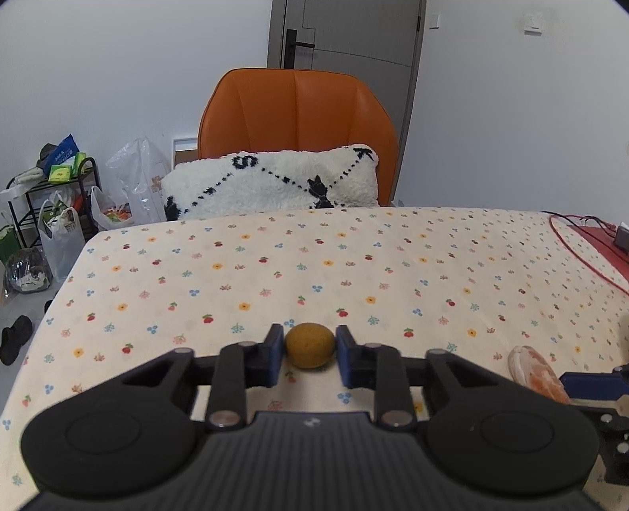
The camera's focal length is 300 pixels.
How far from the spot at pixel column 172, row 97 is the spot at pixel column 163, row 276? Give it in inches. About 58.8 in.
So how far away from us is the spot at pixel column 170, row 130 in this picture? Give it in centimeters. About 135.7 cm.
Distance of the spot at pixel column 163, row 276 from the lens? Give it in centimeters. About 20.4 cm.
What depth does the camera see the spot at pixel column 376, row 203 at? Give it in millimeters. About 670 mm.
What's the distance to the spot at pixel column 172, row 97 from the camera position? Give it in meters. About 1.257 m.
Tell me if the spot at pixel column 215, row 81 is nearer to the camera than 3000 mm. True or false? True.
